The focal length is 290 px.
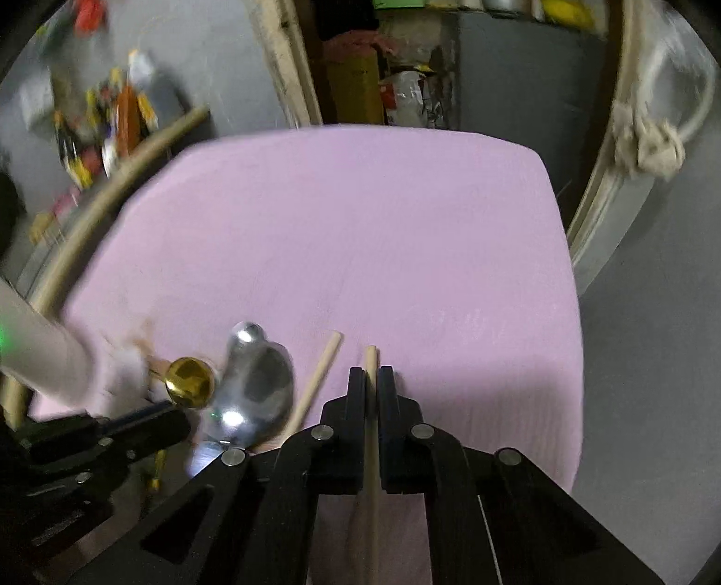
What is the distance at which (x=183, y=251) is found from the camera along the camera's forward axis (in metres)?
0.201

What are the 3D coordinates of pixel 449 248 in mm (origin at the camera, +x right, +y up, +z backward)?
(53, 27, -165)

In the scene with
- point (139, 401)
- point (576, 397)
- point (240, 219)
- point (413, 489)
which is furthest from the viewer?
point (240, 219)

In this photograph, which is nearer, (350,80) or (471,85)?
(471,85)

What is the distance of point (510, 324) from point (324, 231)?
5.02 inches

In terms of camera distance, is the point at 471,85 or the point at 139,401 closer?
the point at 139,401

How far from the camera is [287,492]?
0.056 meters

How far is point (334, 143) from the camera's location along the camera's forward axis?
24.8 centimetres

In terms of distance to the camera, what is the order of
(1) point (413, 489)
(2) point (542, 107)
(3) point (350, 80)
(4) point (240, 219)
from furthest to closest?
(3) point (350, 80), (2) point (542, 107), (4) point (240, 219), (1) point (413, 489)

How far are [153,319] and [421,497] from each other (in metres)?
0.204

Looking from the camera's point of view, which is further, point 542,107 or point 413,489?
point 542,107

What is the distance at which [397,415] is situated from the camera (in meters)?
0.089

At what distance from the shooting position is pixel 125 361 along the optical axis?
154 millimetres

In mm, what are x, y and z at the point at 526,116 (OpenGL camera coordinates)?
(524, 569, -672)

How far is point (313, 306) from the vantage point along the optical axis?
0.512 feet

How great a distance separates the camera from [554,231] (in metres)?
0.164

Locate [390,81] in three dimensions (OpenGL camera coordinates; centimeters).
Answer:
(13.9, 104.4, -112.5)

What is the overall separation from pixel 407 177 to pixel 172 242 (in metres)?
0.205

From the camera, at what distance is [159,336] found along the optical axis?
0.160m

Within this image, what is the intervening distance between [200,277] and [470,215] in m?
0.193

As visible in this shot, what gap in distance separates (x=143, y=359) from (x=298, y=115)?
1.899 feet

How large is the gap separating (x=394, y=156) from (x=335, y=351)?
0.566 ft

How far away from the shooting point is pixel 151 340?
6.25 inches
